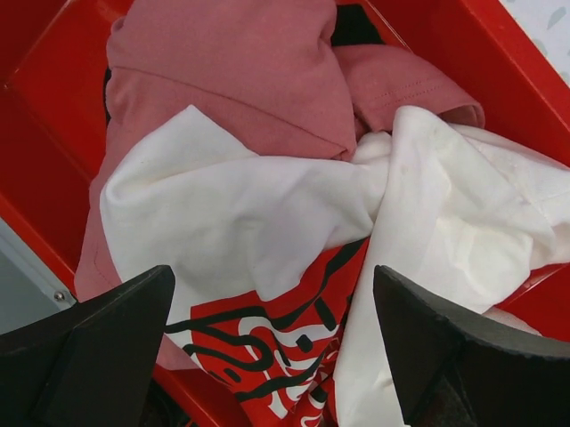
The distance from the camera to the red tray at x=53, y=98 is 279 millimetres.
Looking through the camera, the surface at x=48, y=312 is about 321 millimetres away.
Measured from the camera, the pink shirt at x=240, y=80 is 165 millimetres away.
Of the white shirt at x=267, y=196 and the surface at x=468, y=262, the one nearer the lens is the white shirt at x=267, y=196.
